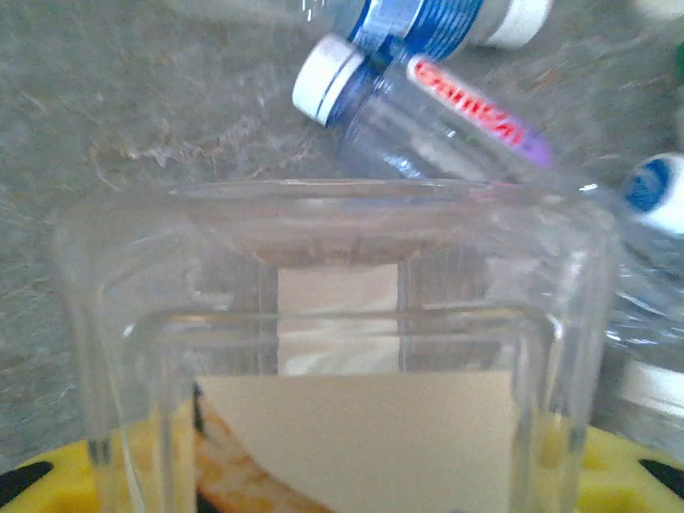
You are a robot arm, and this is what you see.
Which one's further back, the point at (175, 124) or the point at (46, 462)?
The point at (175, 124) is further away.

Which one's further back, the point at (224, 171) or the point at (640, 451)?
The point at (224, 171) is further away.

Now find how far the point at (224, 171) is from the point at (565, 339).
Roughly 18.1 cm.

